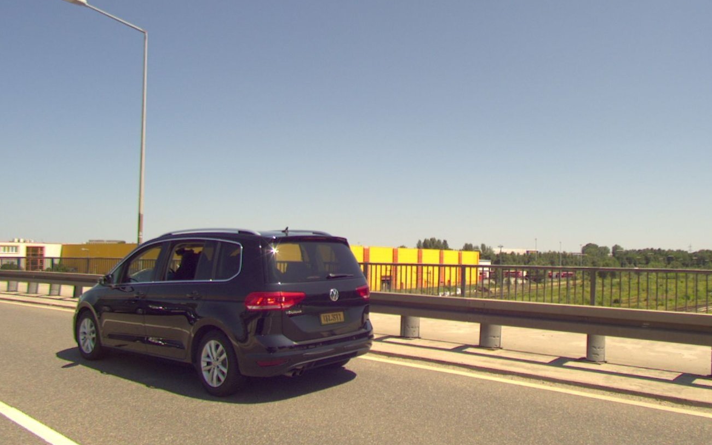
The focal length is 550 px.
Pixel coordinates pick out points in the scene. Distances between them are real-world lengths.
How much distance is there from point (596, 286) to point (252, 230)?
594cm

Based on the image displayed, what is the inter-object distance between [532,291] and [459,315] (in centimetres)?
306

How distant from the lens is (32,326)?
10.7m

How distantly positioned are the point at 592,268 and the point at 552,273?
675 millimetres

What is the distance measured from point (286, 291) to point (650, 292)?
601 cm

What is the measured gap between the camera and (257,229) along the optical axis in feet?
17.7

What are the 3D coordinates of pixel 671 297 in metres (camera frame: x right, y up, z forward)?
(4.72, -1.09, 7.91)

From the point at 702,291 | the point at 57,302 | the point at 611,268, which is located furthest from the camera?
the point at 57,302

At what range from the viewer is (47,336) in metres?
9.38

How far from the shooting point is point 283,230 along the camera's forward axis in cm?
519

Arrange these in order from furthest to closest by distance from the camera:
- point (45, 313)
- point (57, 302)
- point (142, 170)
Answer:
point (142, 170)
point (57, 302)
point (45, 313)

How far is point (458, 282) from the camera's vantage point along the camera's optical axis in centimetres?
1049

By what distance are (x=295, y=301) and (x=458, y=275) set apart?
6408mm

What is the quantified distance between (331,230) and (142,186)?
46.3ft

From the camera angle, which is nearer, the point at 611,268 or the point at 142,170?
the point at 611,268

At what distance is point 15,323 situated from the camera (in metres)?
11.1

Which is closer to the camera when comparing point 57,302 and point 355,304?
point 355,304

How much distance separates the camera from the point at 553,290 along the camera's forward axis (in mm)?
9095

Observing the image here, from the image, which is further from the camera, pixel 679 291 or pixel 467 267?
pixel 467 267

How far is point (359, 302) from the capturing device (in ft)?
15.7

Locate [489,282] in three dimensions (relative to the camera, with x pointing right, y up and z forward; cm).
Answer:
(246, -107, 990)

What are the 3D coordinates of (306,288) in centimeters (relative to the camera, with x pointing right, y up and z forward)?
(-42, -55, 466)

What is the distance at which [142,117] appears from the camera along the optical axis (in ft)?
61.6
